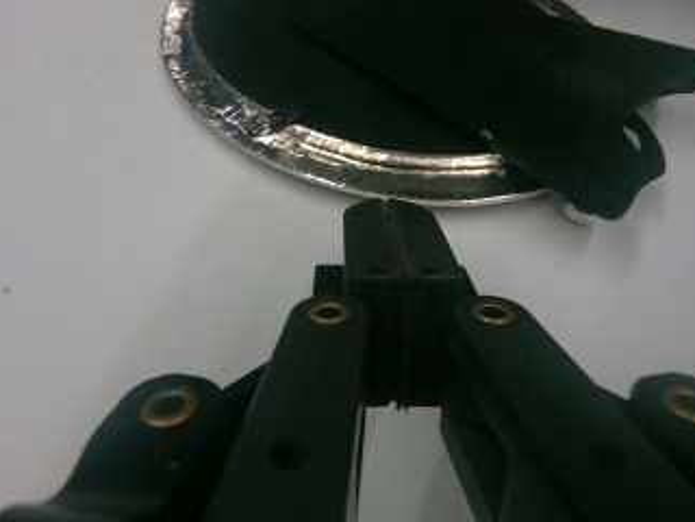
At what distance from the camera does the spot at (615, 314) appear in centimetres? A rough figure will do. Number only. Answer: 12
Depth reading at the spot at (85, 292) in centimetres? A rough figure will do. Number only. Answer: 14
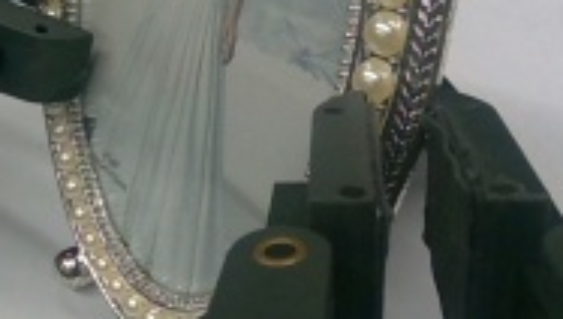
At what distance from the camera does the spot at (311, 245) appear in centimetres? A rough figure will do. Number only. Answer: 7
Depth reading at the spot at (194, 167) in centimetres? A rough figure will do. Number only. Answer: 17
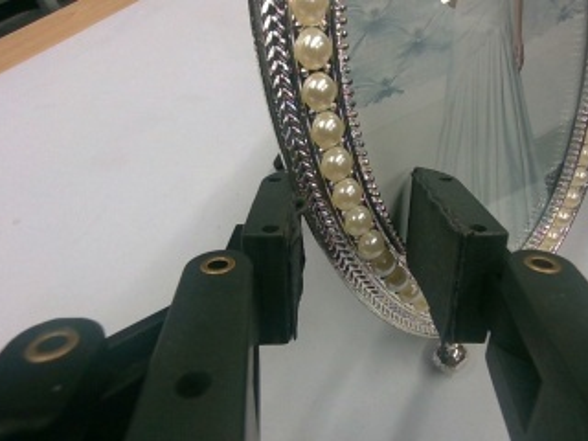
At what distance from the camera does the spot at (452, 149) appear in centimetres? A rough figure will do. Number only. Answer: 12
Depth reading at the spot at (441, 318) in centimetres? A rough figure will do. Number only. Answer: 8
